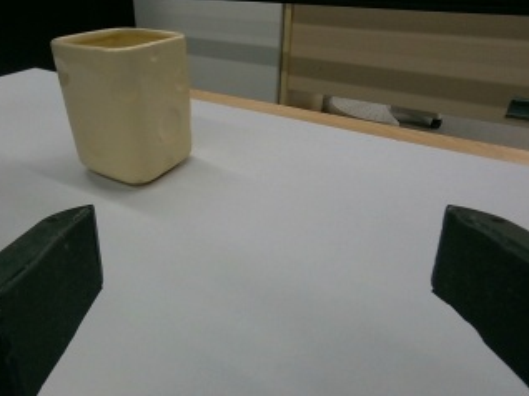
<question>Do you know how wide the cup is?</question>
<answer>about 96 millimeters</answer>
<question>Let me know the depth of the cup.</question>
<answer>about 241 millimeters</answer>
